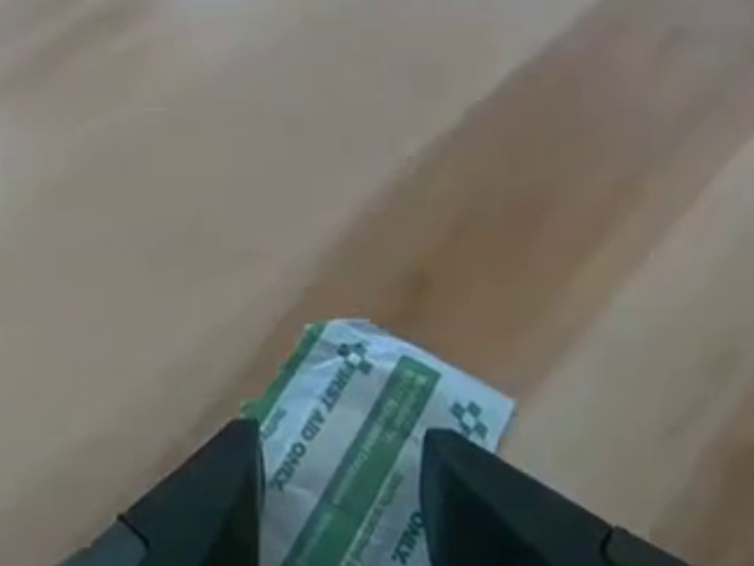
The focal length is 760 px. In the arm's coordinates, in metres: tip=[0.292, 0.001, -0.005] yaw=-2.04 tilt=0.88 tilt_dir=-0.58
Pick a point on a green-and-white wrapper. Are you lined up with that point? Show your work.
Green-and-white wrapper: pixel (361, 473)
Spot straight below the gripper: (352, 471)
Offset right in the picture ≈ 0.000 m
Offset up in the picture ≈ -0.001 m
Picture right, in the arm's axes = (cos(yaw), sin(yaw)) = (cos(-2.04), sin(-2.04)) = (-0.452, -0.892)
Picture up, in the arm's axes = (-sin(yaw), cos(yaw)) = (0.892, -0.452)
Move = offset right * picture right + offset up * picture up = 0.000 * (-0.452, -0.892) + (-0.001) * (0.892, -0.452) = (-0.001, 0.000) m
New position = tip + move = (0.292, 0.001) + (-0.001, 0.000) = (0.291, 0.001) m
Distance to move = sqrt((-0.001)^2 + 0.000^2) = 0.001 m
Lined up (within 0.02 m)? 0.001 < 0.02, so yes
